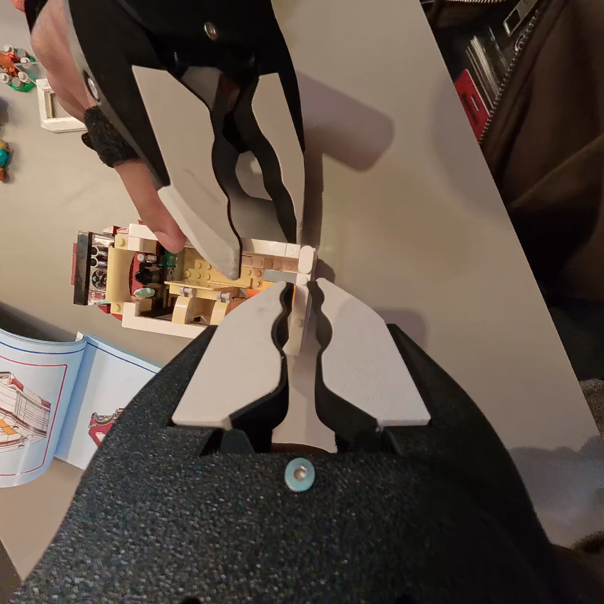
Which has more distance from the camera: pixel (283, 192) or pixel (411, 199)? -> pixel (411, 199)
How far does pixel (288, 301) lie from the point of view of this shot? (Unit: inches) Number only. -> 4.8
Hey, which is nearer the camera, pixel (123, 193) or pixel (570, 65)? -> pixel (570, 65)
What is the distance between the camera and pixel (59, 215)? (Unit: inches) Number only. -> 9.0
